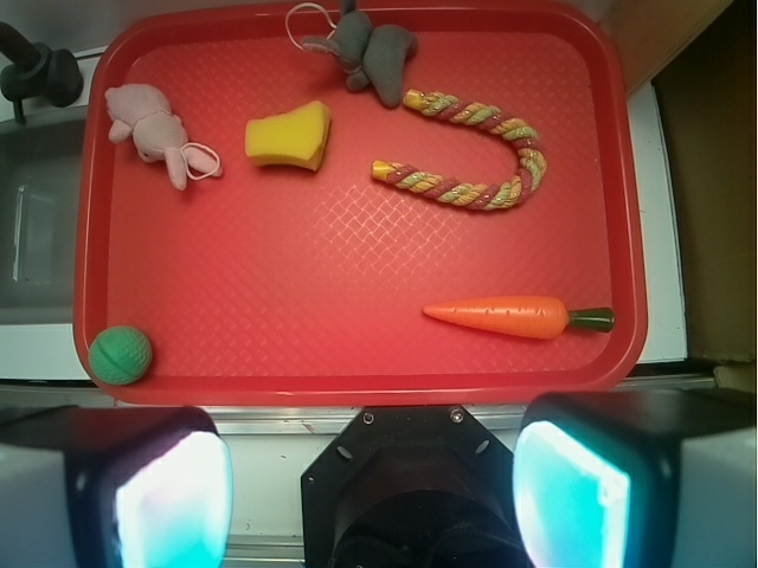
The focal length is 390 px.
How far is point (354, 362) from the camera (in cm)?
27.5
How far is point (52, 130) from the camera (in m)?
0.29
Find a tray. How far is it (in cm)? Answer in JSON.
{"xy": [296, 273], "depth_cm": 28.0}
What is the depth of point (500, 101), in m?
0.29
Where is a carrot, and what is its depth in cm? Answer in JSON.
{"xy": [511, 316], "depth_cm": 25.9}
